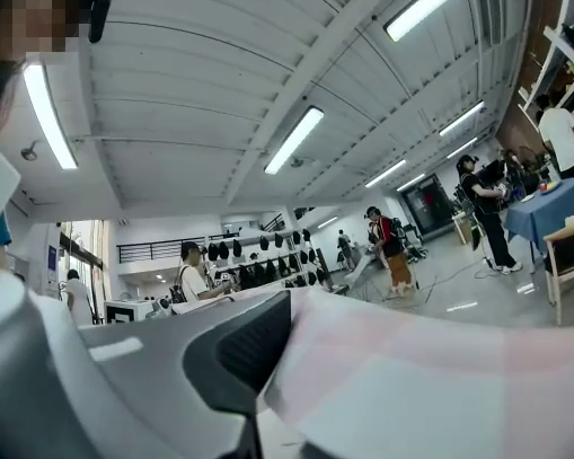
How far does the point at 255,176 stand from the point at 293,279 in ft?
6.44

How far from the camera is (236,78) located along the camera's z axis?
4.002 feet

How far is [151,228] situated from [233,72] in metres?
7.84

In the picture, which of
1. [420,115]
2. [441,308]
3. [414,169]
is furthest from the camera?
[414,169]

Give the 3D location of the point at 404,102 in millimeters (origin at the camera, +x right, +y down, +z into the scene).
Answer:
(1852, -1984, 1885)

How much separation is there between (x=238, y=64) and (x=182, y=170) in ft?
5.63

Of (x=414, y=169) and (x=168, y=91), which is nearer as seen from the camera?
(x=168, y=91)

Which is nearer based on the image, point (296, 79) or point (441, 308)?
point (296, 79)

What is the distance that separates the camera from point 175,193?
8.850 ft

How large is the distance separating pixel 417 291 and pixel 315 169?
9.678ft

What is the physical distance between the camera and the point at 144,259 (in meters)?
6.44

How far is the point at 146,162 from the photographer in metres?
1.83

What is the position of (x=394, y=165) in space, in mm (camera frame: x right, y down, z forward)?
(2431, -1421, 3252)

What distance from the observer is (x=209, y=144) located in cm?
195.2

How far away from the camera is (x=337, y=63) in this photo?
124.5 cm

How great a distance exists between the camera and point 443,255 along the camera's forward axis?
312.0cm

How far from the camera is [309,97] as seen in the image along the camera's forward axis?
5.384 ft

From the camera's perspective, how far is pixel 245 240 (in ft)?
9.08

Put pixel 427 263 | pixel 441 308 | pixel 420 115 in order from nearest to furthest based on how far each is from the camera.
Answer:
pixel 441 308 < pixel 420 115 < pixel 427 263

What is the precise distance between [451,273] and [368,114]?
2.97 meters

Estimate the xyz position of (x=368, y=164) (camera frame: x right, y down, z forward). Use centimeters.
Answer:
(196.7, -156.3, 365.0)

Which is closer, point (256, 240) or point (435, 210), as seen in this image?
point (256, 240)

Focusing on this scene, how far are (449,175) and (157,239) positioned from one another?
10.97 m
